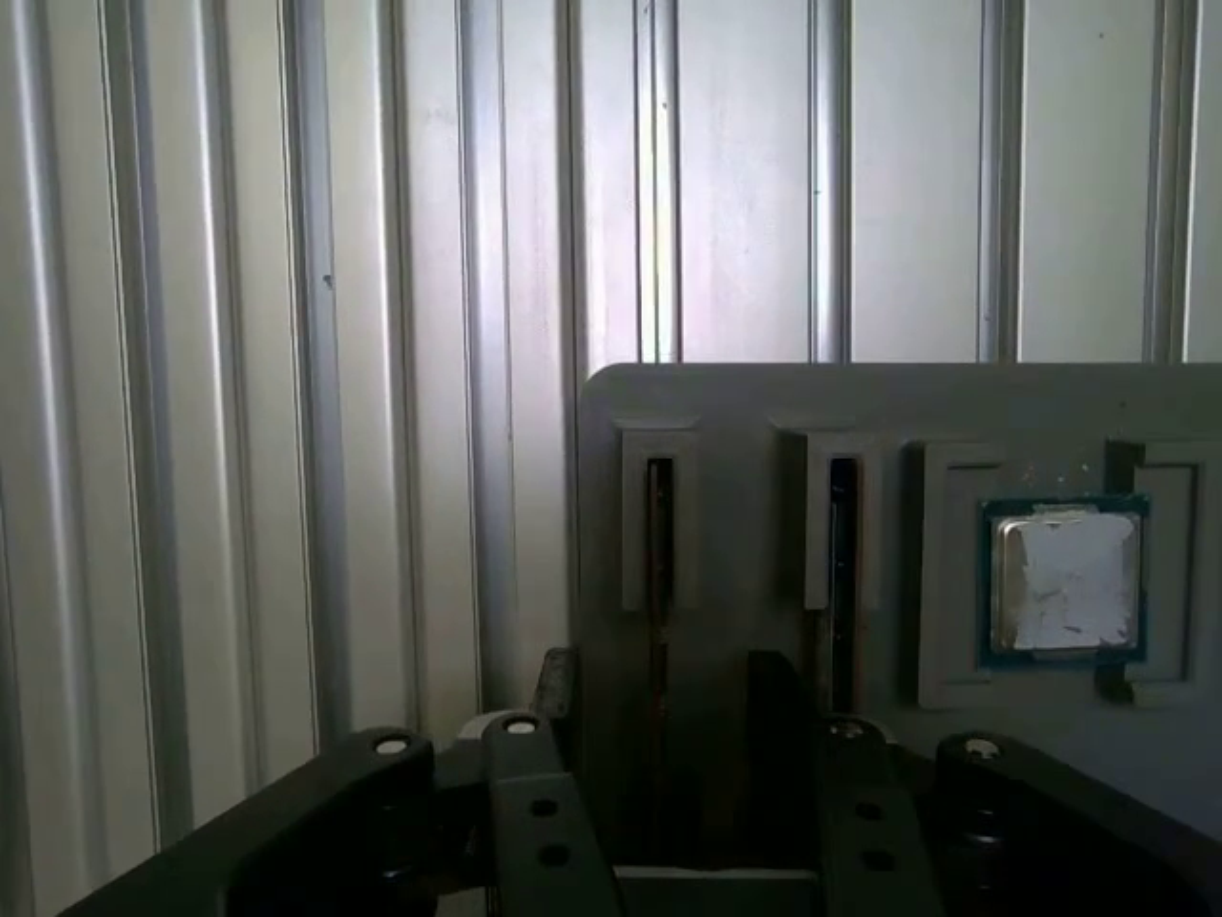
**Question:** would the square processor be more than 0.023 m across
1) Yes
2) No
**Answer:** 1

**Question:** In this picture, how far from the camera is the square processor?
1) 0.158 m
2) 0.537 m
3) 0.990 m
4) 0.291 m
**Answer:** 1

